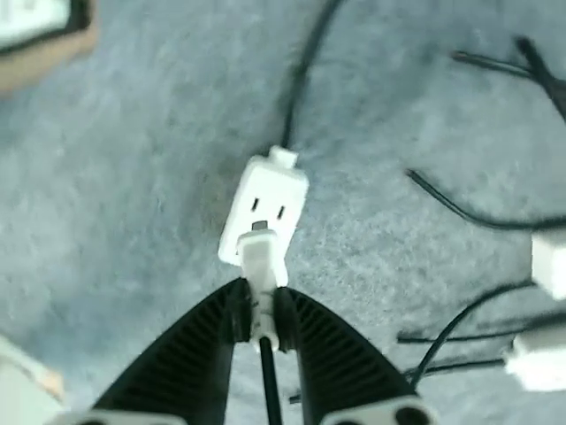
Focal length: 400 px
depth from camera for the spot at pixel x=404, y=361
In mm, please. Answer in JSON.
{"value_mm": 234}
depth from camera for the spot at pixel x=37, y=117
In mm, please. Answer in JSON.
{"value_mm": 168}
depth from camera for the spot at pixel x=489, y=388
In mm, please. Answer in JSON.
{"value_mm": 248}
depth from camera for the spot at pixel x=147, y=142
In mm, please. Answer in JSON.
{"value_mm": 176}
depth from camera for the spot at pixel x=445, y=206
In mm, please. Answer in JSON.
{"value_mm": 199}
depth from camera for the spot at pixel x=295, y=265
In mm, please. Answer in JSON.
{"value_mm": 204}
